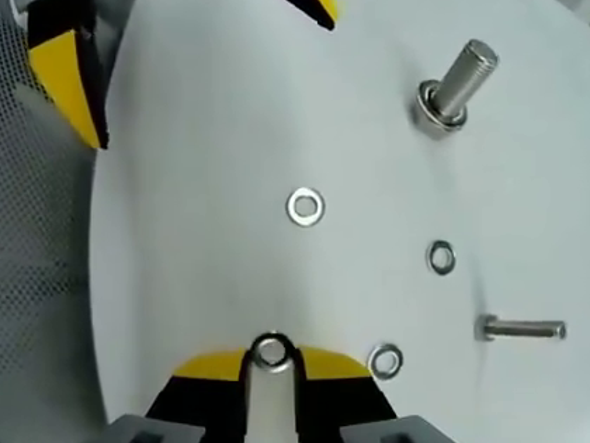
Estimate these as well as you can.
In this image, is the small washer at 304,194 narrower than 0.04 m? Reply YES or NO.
YES
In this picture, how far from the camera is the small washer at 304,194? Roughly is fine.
Estimated at 15 cm.
